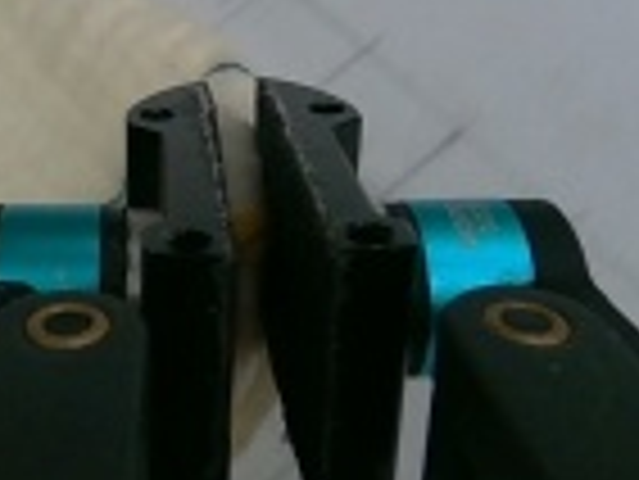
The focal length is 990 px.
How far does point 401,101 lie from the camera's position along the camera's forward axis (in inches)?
5.88

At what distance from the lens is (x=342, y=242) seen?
79 mm

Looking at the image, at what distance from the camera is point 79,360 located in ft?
0.215

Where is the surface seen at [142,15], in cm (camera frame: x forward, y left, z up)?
(13.7, 2.5, 3.2)

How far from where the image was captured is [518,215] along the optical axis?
8.8 centimetres

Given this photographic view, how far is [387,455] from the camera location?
8.5 centimetres

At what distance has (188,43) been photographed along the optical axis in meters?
0.133

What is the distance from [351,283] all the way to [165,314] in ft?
0.048

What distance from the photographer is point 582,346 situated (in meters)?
0.073

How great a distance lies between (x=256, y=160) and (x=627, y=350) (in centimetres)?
4.8

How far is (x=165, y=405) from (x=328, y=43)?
0.288ft

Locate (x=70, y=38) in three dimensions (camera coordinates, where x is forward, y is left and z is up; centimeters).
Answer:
(13.9, 3.6, 2.9)

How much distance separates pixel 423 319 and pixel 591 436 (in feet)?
0.070

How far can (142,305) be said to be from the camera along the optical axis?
0.251ft

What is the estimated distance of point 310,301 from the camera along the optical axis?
0.085 m

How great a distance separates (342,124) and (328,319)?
0.082ft

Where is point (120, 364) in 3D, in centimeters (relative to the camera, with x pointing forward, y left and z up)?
(6.5, 1.3, -0.8)
